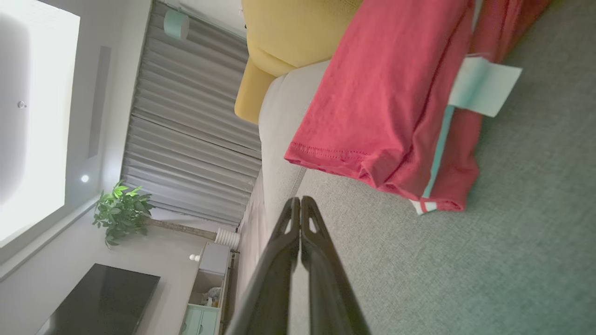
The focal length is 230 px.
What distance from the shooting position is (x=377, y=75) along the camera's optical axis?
0.143 m

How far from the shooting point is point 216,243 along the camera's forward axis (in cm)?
318.9

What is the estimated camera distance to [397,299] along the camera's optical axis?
0.491 ft

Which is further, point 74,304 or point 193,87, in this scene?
point 193,87

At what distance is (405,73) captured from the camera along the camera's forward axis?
0.127 meters

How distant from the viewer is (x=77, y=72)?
2.375 metres

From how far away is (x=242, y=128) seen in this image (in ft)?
11.701

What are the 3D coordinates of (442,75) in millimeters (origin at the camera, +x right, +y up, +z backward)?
(76, 58, -119)

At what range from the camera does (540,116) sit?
0.107m

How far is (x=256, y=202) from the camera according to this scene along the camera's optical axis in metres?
3.162

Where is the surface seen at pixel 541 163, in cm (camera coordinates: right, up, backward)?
(11.3, 1.1, -10.2)

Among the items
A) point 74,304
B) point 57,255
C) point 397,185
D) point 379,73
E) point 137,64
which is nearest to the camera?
point 397,185

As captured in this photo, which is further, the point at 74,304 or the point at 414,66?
the point at 74,304

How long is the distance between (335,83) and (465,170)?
0.392ft

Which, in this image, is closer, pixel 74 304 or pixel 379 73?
pixel 379 73

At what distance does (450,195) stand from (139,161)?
4.289 metres

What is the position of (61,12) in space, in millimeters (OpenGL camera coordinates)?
(-2099, 1538, -1863)

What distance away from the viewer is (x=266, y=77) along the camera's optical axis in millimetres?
2541

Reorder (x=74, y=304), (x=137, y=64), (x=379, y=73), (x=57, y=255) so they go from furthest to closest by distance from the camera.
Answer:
(x=137, y=64) > (x=57, y=255) > (x=74, y=304) > (x=379, y=73)

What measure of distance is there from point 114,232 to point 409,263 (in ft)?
12.445

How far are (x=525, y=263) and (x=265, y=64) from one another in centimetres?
201.6

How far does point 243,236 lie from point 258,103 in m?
1.851

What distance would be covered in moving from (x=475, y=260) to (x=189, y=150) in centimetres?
395.3
